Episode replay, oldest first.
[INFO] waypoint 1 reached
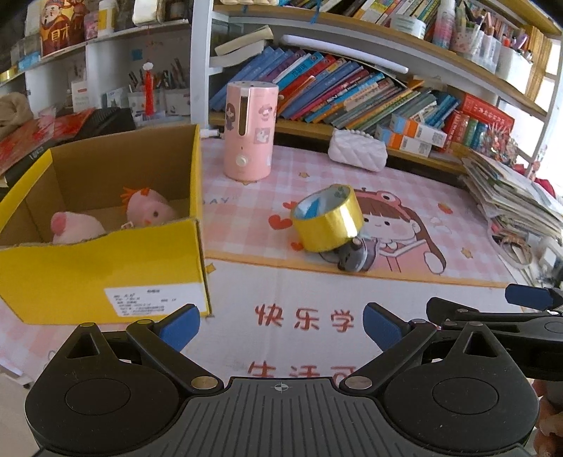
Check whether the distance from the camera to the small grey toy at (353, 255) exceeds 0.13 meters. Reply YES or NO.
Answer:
YES
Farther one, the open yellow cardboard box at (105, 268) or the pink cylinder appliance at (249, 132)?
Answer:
The pink cylinder appliance
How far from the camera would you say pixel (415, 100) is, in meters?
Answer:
0.540 meters
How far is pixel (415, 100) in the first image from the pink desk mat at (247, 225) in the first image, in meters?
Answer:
0.551 meters
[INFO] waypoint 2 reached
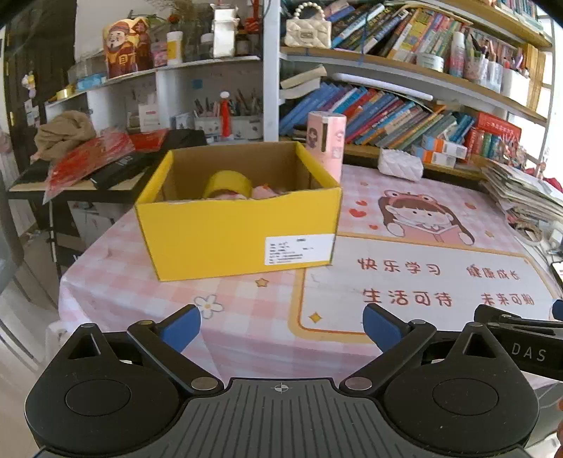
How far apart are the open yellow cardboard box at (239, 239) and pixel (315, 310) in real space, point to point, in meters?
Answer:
0.122 meters
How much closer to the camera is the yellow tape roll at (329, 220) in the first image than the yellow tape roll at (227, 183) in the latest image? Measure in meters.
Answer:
0.090 meters
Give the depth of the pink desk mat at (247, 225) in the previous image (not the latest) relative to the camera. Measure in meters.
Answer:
0.353 meters
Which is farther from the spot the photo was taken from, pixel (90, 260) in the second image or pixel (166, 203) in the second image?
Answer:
Pixel (90, 260) in the second image
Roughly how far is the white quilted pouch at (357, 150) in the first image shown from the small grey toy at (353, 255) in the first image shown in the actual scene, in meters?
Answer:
0.306 meters
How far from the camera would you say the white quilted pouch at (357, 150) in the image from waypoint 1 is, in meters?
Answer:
0.501 meters
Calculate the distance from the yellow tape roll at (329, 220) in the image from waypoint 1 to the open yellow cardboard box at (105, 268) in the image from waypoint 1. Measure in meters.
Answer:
0.220 meters
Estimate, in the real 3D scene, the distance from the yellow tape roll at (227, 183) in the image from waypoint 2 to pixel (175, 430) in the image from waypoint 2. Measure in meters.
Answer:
0.355 meters
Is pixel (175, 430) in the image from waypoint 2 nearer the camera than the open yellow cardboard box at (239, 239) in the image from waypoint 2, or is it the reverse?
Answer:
Pixel (175, 430) in the image from waypoint 2
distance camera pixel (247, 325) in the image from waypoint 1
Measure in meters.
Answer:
0.242 meters
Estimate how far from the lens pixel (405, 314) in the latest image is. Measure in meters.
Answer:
0.293 meters
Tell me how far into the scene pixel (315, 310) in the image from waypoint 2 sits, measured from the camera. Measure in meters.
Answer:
0.302 meters
